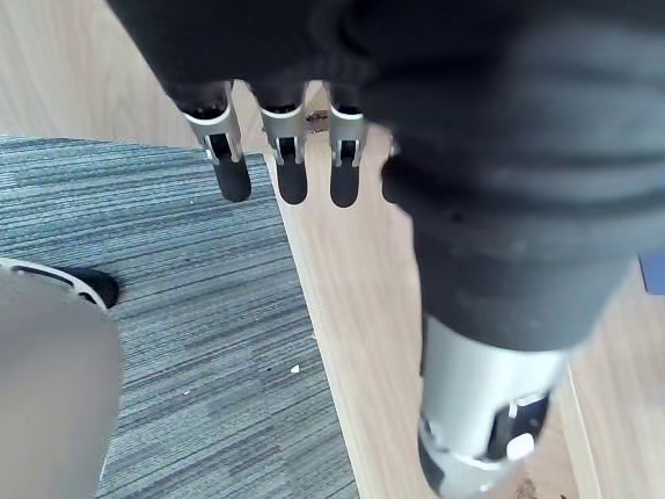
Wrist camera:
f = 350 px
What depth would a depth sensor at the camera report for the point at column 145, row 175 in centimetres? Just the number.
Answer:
56.8
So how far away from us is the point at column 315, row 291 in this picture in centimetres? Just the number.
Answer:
62.0
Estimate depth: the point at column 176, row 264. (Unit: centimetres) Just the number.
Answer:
57.0
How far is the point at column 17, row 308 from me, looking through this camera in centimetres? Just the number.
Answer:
12.7
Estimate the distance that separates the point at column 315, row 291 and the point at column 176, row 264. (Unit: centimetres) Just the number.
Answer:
23.4
